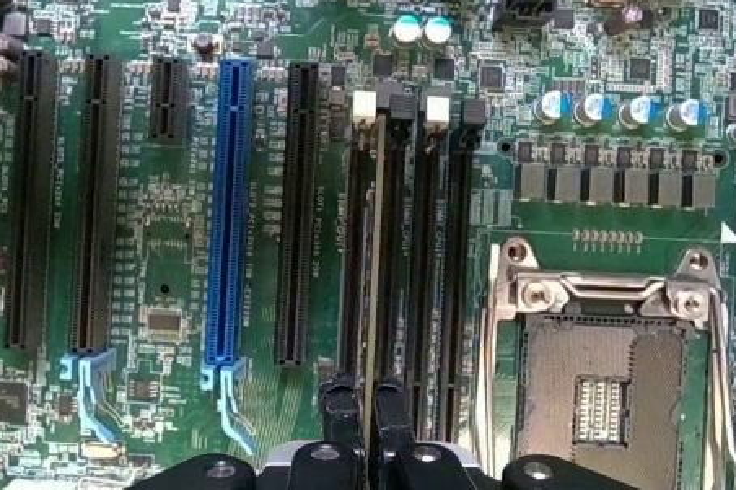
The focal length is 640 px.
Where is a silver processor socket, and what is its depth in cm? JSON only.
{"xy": [600, 394], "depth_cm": 19.4}
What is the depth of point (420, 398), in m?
0.193
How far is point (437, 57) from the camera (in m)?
0.197
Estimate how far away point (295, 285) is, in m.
0.190
